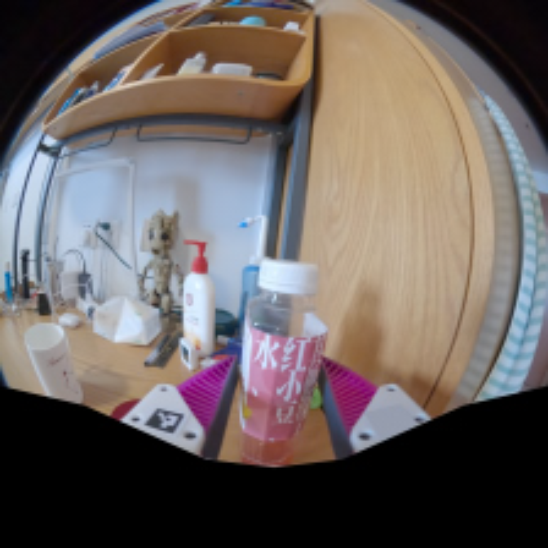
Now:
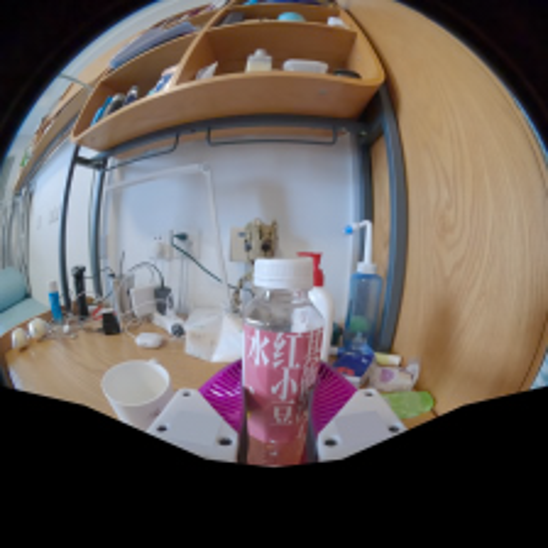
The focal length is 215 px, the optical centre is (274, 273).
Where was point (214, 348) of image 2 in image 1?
[116, 329]
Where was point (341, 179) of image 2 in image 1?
[254, 178]
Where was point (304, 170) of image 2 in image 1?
[220, 167]
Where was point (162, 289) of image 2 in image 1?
[84, 275]
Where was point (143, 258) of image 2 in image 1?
[73, 245]
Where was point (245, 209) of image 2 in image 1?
[161, 202]
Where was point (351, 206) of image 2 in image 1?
[260, 203]
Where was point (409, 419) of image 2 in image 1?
hidden
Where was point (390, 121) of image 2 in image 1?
[303, 119]
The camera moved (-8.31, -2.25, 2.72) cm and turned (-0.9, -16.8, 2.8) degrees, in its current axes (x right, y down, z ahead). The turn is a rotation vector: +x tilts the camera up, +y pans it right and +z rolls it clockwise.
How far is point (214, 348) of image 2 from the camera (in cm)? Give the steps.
Same point in image 1: (116, 329)
Lens distortion: too large to triangulate
Estimated depth ≈ 35.4 cm
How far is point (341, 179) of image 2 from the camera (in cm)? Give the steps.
Same point in image 1: (254, 178)
Lens distortion: too large to triangulate
Estimated depth ≈ 50.6 cm
